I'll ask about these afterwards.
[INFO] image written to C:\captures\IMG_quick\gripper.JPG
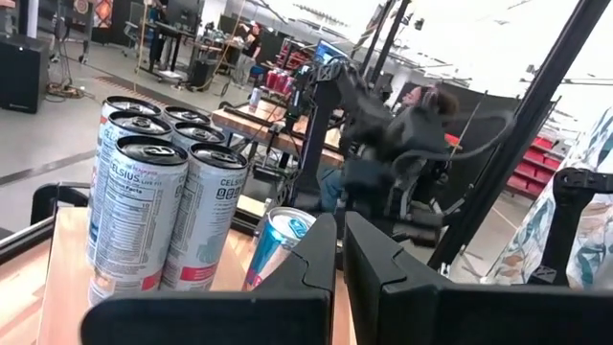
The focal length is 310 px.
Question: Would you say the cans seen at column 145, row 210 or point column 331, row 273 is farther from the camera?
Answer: I'd go with the cans seen at column 145, row 210.

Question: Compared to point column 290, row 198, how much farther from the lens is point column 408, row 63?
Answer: Around 4.16 m deeper.

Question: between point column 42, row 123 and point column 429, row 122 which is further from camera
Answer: Point column 42, row 123 is further.

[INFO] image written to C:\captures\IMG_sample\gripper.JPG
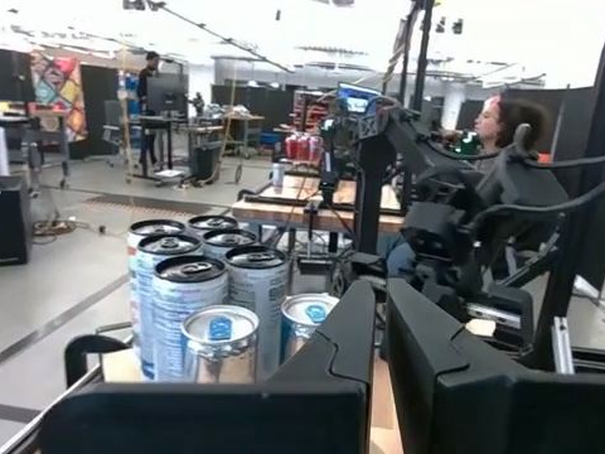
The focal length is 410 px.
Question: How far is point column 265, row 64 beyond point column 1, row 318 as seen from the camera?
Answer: Depth difference is 2.76 m.

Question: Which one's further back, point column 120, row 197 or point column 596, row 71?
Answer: It would be point column 120, row 197.

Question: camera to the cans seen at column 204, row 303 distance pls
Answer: 0.31 m.

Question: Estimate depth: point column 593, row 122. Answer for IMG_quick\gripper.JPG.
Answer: Roughly 2.39 m from the viewpoint.

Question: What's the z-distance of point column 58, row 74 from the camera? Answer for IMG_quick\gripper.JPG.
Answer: I'd say 3.87 m.

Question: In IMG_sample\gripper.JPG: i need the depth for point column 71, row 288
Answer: 3.03 m.

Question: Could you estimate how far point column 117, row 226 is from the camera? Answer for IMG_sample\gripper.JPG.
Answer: Roughly 4.35 m.

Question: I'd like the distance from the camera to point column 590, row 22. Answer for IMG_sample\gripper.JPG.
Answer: Close to 4.21 m.

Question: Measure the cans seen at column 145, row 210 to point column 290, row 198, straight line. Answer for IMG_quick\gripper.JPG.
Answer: That's roughly 0.45 m.

